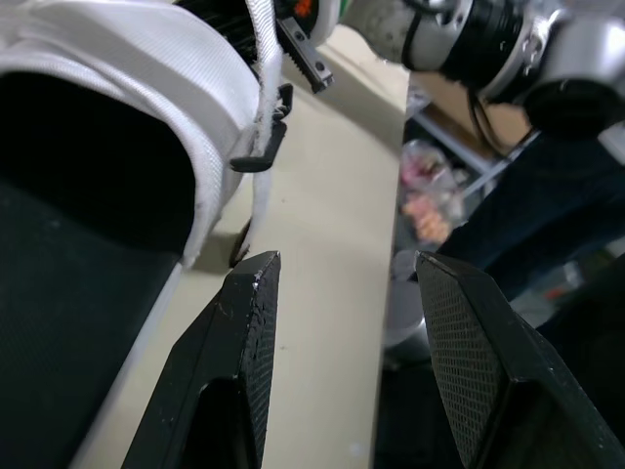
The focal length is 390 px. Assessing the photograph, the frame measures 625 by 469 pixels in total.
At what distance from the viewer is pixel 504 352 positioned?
0.06 m

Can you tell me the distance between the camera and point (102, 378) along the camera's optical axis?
11.9 centimetres

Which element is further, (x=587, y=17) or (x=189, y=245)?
(x=587, y=17)

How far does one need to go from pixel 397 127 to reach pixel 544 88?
11.7 centimetres

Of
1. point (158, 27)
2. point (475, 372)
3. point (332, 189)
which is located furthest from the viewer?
point (332, 189)

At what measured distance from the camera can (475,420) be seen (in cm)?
6.6

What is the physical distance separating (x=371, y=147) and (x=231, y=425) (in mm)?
273

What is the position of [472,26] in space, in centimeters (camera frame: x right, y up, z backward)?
(11.3, 14.8, -26.9)

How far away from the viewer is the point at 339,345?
0.20 metres

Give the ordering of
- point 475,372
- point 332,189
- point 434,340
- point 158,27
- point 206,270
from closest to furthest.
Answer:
point 475,372 < point 434,340 < point 158,27 < point 206,270 < point 332,189

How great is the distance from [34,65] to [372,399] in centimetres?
18.8

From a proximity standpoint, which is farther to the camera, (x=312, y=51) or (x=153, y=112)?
(x=312, y=51)

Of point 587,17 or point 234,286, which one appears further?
point 587,17

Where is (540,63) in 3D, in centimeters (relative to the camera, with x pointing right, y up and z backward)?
(16.7, 12.7, -27.8)

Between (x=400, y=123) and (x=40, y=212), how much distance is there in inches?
11.76

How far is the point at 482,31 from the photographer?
0.27 m

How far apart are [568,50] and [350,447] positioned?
0.972ft

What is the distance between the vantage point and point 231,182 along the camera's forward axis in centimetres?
14.3

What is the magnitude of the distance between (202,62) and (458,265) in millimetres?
104

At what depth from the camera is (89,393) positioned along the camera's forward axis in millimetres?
116

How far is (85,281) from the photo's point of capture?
0.13m

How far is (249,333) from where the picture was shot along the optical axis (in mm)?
64

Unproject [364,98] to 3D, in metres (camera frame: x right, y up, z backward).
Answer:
(0.047, 0.123, -0.343)
